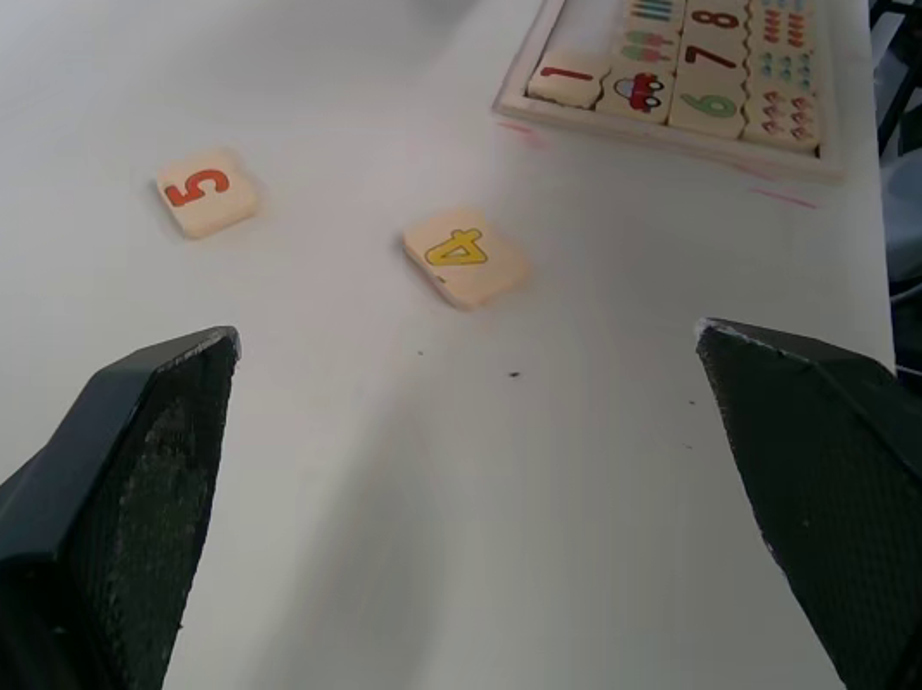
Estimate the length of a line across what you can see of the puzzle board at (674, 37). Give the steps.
Real size ~ 13.1 cm
Edge pixels: (541, 10), (828, 69)
Size in the image = sqrt((828 - 541)**2 + (69 - 10)**2) = 293 px
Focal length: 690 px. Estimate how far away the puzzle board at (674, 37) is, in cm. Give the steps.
Distance = focal length * real size / size in the image = 690 * 13.1 / 293 = 30.8 cm
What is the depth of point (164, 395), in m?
0.07
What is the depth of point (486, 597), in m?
0.16
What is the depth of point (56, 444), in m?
0.06
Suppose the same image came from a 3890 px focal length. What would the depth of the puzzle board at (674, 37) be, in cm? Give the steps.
Distance = focal length * real size / size in the image = 3890 * 13.1 / 293 = 173.9 cm
